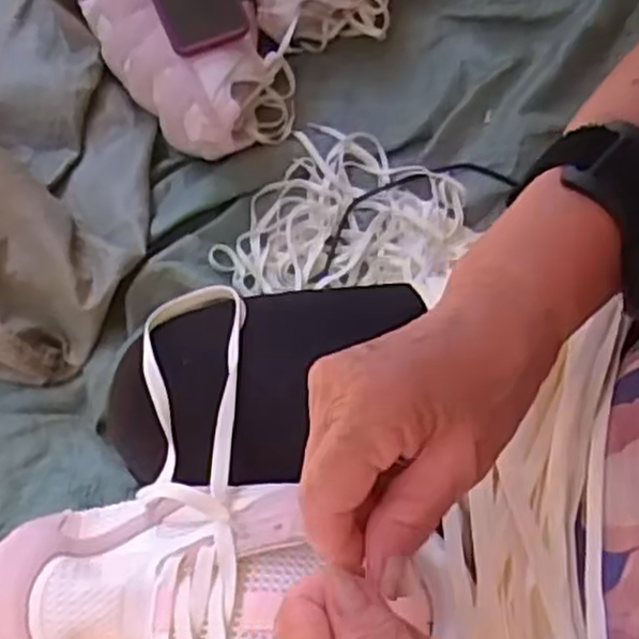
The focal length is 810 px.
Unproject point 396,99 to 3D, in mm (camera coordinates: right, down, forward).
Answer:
(92, -259, 972)

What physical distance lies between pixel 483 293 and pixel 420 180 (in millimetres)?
629

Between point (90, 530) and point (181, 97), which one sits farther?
point (181, 97)

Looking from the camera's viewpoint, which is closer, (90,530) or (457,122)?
(90,530)

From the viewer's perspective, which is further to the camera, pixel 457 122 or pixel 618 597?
pixel 457 122

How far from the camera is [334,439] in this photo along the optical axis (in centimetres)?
25.5

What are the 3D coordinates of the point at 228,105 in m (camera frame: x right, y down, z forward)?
(-0.093, -0.218, 0.847)

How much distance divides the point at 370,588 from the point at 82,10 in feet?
2.751

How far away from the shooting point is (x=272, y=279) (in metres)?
0.861

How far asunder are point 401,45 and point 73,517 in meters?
0.782

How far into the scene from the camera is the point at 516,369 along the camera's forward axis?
0.277 metres

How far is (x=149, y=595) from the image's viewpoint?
1.145 feet

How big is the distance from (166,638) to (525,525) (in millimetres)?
164

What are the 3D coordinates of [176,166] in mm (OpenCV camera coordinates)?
(-163, -172, 935)

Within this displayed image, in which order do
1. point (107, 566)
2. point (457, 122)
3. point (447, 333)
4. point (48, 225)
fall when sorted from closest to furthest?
point (447, 333) → point (107, 566) → point (48, 225) → point (457, 122)

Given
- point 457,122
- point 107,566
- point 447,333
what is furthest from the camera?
point 457,122

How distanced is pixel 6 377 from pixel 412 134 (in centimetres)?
52.2

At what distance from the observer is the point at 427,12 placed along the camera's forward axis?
1.015 m

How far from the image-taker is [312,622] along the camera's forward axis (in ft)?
0.860

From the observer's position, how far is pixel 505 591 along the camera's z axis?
347 millimetres

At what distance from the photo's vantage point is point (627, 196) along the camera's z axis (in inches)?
11.57

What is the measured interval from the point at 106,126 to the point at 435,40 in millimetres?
410

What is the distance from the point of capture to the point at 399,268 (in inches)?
31.42
